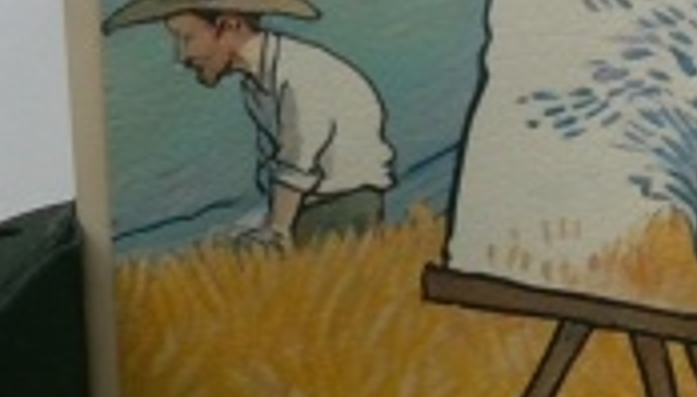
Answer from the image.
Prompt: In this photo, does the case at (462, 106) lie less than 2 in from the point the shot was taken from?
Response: no

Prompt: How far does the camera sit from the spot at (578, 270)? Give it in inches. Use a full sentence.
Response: The estimated depth of the spot at (578, 270) from the camera is 3.2 in.

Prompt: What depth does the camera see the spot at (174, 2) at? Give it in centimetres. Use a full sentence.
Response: From the viewpoint of this photo, the spot at (174, 2) is 8.3 cm away.

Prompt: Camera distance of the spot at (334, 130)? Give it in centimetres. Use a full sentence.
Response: The distance between the lens and the spot at (334, 130) is 8.3 cm.

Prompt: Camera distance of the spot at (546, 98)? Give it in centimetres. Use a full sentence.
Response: In this image, the depth of the spot at (546, 98) is roughly 8.1 cm.

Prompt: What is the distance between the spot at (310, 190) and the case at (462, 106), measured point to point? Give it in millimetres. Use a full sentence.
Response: The Euclidean distance from the spot at (310, 190) to the case at (462, 106) measures 16 mm.

